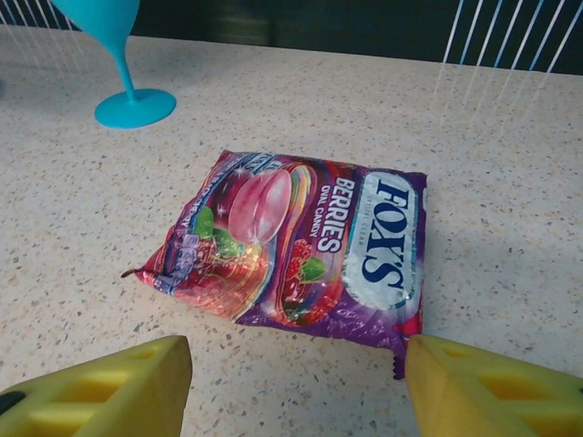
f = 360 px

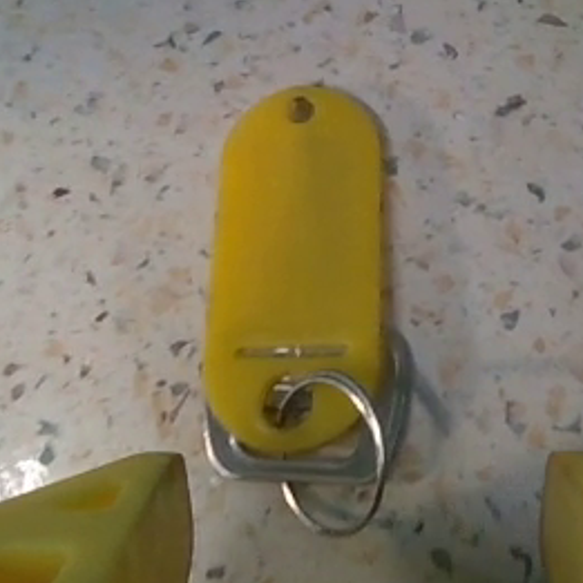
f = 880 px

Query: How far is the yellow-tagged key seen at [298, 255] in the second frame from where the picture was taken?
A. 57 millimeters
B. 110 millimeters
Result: B.
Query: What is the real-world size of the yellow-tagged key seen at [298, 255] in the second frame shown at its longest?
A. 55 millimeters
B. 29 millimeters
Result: A.
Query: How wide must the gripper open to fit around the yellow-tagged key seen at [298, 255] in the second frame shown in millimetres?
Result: 22 millimeters
